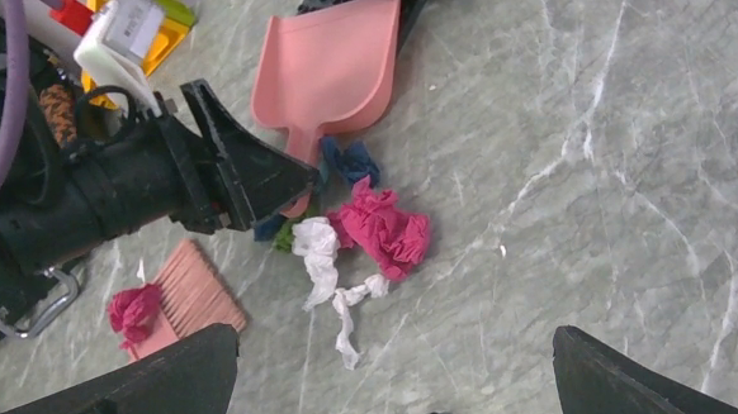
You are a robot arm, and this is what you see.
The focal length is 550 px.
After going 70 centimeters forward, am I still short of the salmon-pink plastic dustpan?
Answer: no
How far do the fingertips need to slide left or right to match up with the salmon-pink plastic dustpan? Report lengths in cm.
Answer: 7.2 centimeters left
